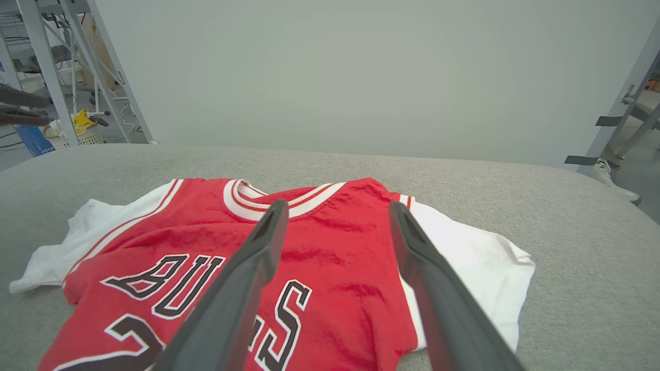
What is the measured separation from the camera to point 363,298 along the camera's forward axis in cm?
19.5

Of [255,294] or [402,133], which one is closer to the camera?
[255,294]

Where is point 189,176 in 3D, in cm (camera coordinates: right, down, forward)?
(-20.2, -1.2, 36.3)

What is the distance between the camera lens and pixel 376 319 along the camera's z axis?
0.579 ft

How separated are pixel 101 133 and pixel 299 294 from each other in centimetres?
191.0

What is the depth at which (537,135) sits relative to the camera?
54.3 cm

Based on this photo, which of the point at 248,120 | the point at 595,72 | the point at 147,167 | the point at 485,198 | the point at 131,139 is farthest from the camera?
the point at 131,139

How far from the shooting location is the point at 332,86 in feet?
1.907

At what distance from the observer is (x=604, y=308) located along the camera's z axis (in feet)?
0.618

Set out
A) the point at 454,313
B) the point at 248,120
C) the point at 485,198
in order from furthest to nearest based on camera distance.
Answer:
the point at 248,120 → the point at 485,198 → the point at 454,313

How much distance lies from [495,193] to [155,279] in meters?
0.385

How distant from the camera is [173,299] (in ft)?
0.664

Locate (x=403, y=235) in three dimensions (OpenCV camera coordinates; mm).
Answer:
(26, 17, 87)

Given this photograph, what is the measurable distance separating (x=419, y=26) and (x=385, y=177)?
1.095 feet

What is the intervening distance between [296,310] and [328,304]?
0.080 feet

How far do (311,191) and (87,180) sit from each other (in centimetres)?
35.4

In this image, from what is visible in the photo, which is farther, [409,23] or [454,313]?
[409,23]

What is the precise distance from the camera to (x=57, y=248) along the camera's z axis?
24.9 centimetres

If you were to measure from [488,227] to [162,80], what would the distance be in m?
0.814

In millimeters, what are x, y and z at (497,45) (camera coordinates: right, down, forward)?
(322, -266, 468)

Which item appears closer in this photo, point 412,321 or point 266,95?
point 412,321

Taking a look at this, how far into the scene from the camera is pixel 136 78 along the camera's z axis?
2.259 ft

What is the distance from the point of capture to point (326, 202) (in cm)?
27.2
